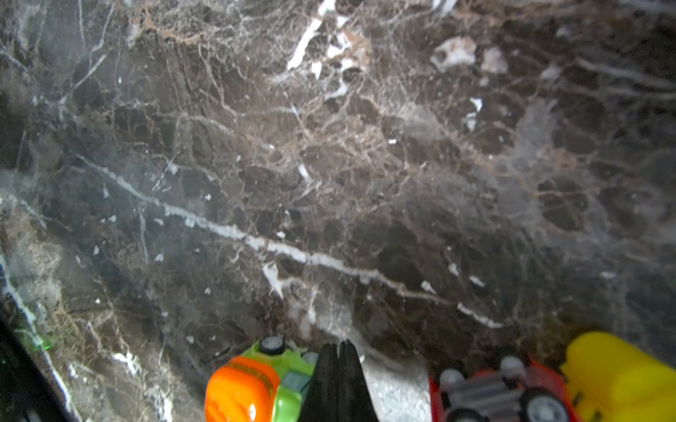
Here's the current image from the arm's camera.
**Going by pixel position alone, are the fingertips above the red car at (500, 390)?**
yes

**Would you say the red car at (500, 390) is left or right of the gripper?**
right

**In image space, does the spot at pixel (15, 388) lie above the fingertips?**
no

